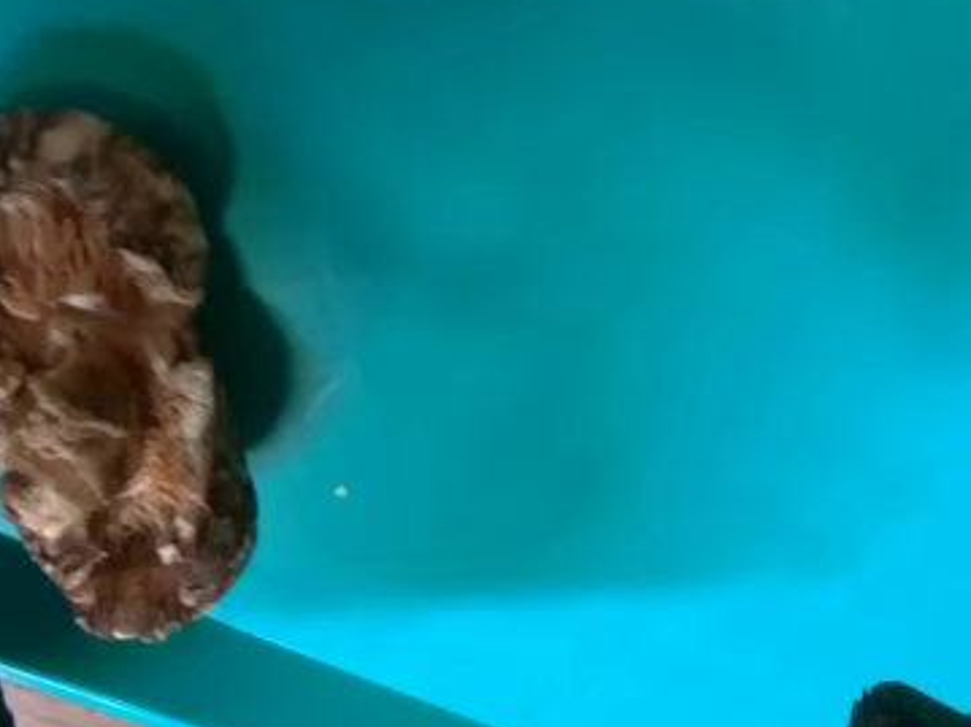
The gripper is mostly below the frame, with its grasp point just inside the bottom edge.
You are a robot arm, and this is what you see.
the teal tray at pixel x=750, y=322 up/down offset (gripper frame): up: 3 cm
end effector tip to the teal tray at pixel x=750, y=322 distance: 8 cm
